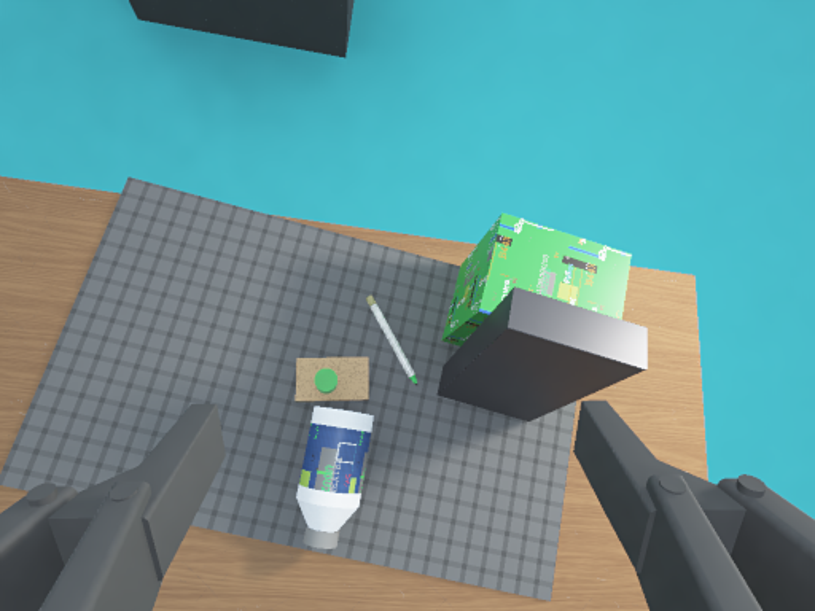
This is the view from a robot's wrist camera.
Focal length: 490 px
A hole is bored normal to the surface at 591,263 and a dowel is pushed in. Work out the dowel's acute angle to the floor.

90 degrees

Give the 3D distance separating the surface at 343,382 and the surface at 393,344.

65 mm

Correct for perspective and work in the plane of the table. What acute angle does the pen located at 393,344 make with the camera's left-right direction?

61 degrees

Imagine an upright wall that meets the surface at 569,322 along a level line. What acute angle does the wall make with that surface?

80 degrees

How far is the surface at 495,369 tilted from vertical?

10 degrees

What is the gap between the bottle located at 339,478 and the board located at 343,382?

7 mm

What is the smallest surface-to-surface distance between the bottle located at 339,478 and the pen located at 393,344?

57 mm

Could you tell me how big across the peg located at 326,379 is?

21 mm

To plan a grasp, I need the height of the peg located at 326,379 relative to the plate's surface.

36 mm

